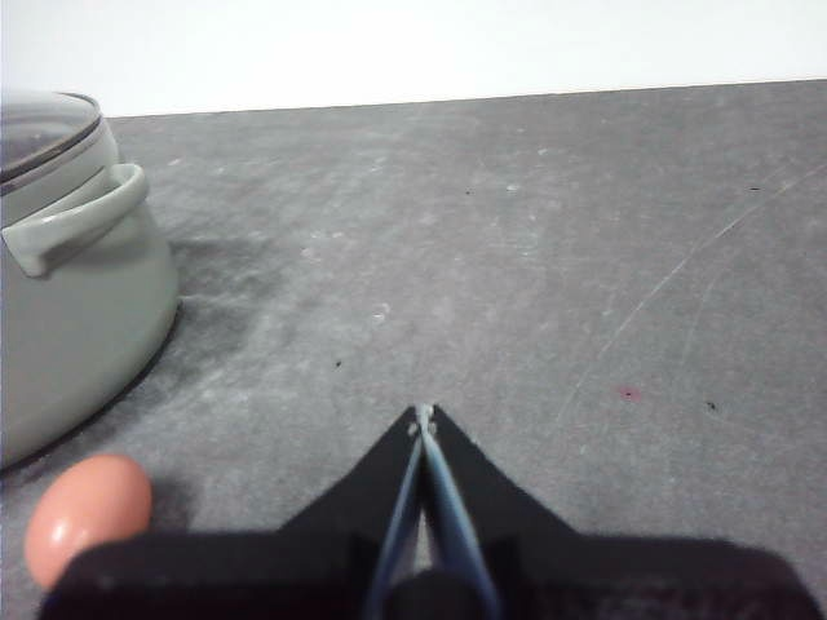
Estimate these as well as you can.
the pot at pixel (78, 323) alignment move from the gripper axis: left by 17 cm, down by 4 cm
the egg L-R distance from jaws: left by 13 cm
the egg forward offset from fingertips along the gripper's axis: 6 cm
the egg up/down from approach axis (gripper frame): down by 8 cm
